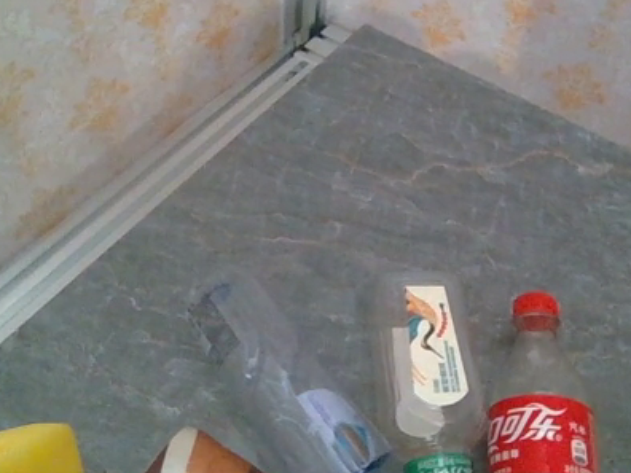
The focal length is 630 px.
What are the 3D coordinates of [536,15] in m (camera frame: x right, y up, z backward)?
(0.195, 0.196, -0.529)

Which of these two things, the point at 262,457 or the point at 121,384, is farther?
the point at 121,384

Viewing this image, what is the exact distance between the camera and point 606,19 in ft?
1.625

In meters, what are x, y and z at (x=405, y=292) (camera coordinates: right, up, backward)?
(0.057, -0.035, -0.390)

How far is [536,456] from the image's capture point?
33.4 cm

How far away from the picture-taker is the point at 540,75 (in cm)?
56.6

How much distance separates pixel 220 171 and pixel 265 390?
8.43 inches

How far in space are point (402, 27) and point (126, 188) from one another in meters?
0.312

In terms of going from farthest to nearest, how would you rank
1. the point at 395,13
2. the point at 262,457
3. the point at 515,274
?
the point at 395,13
the point at 515,274
the point at 262,457

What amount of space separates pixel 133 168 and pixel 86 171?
1.67 inches

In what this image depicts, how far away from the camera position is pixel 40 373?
1.350 feet

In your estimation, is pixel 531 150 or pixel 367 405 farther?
pixel 531 150

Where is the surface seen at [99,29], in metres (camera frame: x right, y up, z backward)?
(-0.156, 0.152, -0.466)

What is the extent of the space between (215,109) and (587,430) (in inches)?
16.98

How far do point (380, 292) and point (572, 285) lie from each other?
166mm

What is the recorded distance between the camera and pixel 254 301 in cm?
39.2

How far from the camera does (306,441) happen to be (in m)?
0.349

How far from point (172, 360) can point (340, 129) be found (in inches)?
9.73

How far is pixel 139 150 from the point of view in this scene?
57.9cm

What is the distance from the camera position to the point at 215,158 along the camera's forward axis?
524 millimetres

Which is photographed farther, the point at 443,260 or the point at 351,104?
the point at 351,104

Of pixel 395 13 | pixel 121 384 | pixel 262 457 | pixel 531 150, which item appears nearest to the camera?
pixel 262 457

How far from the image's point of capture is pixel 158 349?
16.71 inches
